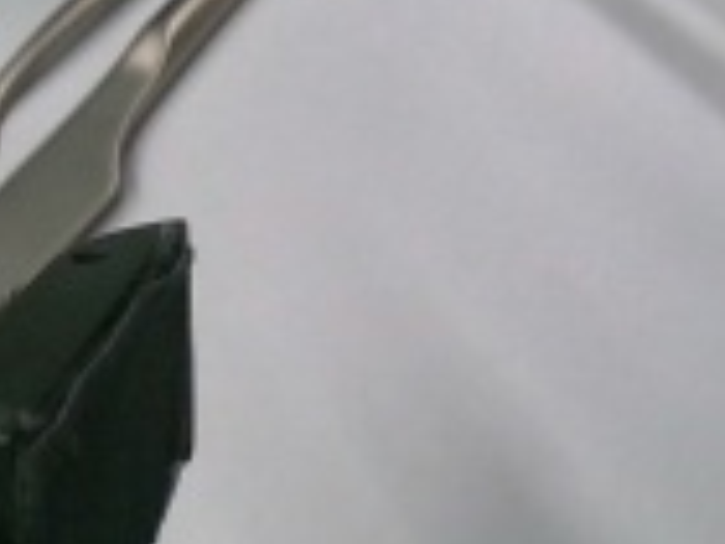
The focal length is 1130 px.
Seen from the camera, pixel (427, 525) lies at a depth of 6.5 in.
The 3D distance between pixel (277, 417) and pixel (525, 246) comes to 1.9 in.
The depth of pixel (525, 246) is 7.4 in.
